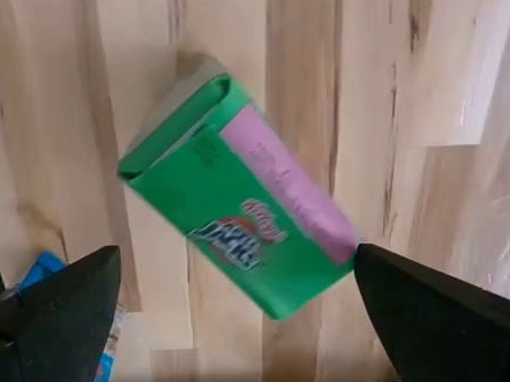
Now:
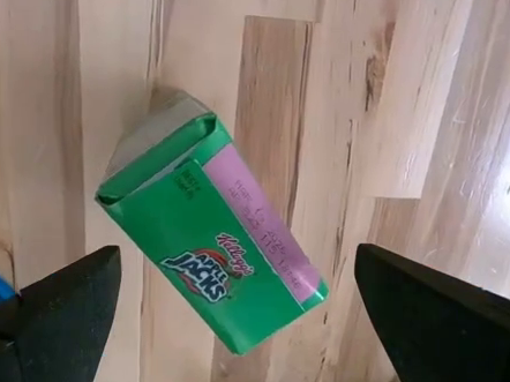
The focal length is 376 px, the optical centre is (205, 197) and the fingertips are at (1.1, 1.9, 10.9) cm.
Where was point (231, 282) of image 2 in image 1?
[262, 249]
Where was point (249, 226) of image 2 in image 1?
[275, 190]
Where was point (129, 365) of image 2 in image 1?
[182, 329]
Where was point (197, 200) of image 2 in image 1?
[218, 167]
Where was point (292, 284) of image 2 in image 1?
[328, 248]
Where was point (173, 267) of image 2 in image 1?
[202, 237]
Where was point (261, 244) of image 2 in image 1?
[290, 208]
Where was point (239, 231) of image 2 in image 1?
[265, 196]
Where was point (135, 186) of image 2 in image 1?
[154, 158]
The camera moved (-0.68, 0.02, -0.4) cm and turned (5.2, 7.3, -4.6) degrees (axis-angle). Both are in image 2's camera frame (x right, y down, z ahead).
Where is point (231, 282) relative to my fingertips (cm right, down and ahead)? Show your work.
In image 1: (262, 249)
Lens distortion: small
With the camera's turn undone = (262, 249) rotated by (-5.2, -7.3, 4.6) degrees = (208, 286)
Disparity in x = 208 − 231 = -23 px
Pixels from centre = 208 − 205 = 3 px
Depth = (focal length × move right − pixels from centre × move ahead) / disparity = (376 × (-0.68) − 3 × (-0.4)) / (-23) = (-255.68 − (-1.2)) / (-23) = -254.48 / (-23) = 11.1 cm
Right of the camera = (x − centre x) × depth / focal length = (231 − 205) × 11.1 / 376 = 0.8 cm
Down from the camera = (y − centre y) × depth / focal length = (282 − 197) × 11.1 / 376 = 2.5 cm
Offset = (right, down, depth) − fingertips = (0.8, 2.5, 11.1) − (1.1, 1.9, 10.9) = (-0.3, 0.6, 0.2) cm
Would closing now pinch that exact spot? yes
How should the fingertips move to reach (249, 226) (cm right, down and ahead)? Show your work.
In image 1: (275, 190)
Lens distortion: small
With the camera's turn undone = (275, 190) rotated by (-5.2, -7.3, 4.6) degrees = (225, 228)
Disparity in x = 225 − 249 = -24 px
Pixels from centre = 225 − 205 = 20 px
Depth = (focal length × move right − pixels from centre × move ahead) / disparity = (376 × (-0.68) − 20 × (-0.4)) / (-24) = (-255.68 − (-8)) / (-24) = -247.68 / (-24) = 10.3 cm
Right of the camera = (x − centre x) × depth / focal length = (249 − 205) × 10.3 / 376 = 1.2 cm
Down from the camera = (y − centre y) × depth / focal length = (226 − 197) × 10.3 / 376 = 0.8 cm
Offset = (right, down, depth) − fingertips = (1.2, 0.8, 10.3) − (1.1, 1.9, 10.9) = (0.1, -1.1, -0.6) cm
Would closing now pinch that exact spot? maybe
